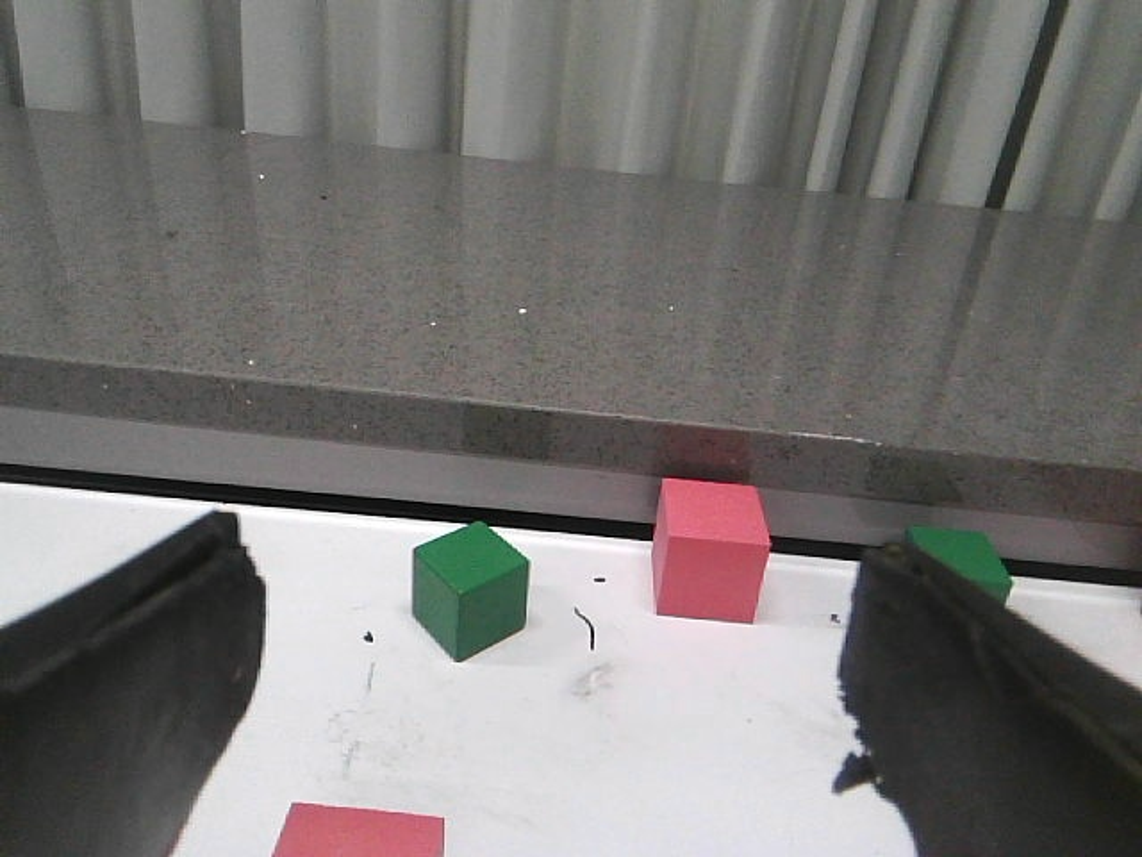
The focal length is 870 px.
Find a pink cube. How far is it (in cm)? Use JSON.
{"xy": [711, 547], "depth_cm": 50.2}
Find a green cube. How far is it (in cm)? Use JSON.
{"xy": [470, 591], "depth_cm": 46.4}
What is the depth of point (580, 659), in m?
0.492
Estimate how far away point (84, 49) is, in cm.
107.8
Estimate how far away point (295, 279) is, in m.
0.694
